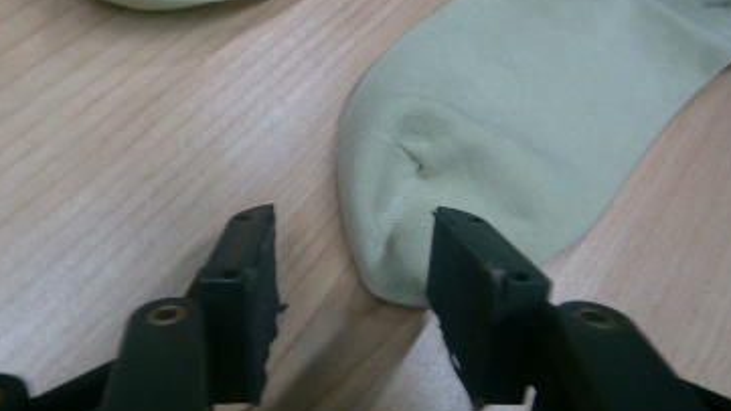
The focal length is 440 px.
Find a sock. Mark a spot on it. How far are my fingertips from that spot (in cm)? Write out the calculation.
Where the fingertips would meet: pixel (351, 258), depth ≈ 11.4 cm
Sock: pixel (509, 112), depth ≈ 13.3 cm
Ahead = object depth - fingertip depth = 13.3 - 11.4 = 1.9 cm
Right of the fingertips ≈ 5.0 cm
Down from the fingertips ≈ -4.3 cm
Straight-line distance = sqrt(ahead^2 + right^2 + down^2) = sqrt(1.9^2 + 5.0^2 + (-4.3)^2) = 6.9 cm
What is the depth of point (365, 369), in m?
0.105
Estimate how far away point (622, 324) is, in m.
0.064
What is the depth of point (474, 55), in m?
0.139
